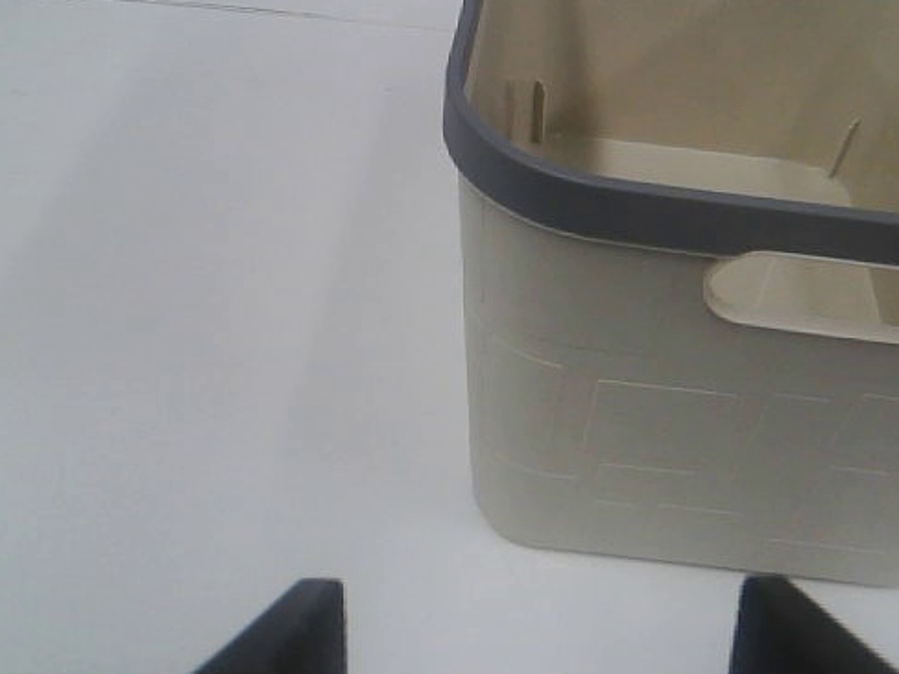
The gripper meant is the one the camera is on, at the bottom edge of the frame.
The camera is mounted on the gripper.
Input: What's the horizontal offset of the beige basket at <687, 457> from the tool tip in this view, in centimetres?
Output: 6 centimetres right
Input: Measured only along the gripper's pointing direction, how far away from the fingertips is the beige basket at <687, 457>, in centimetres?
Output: about 21 centimetres
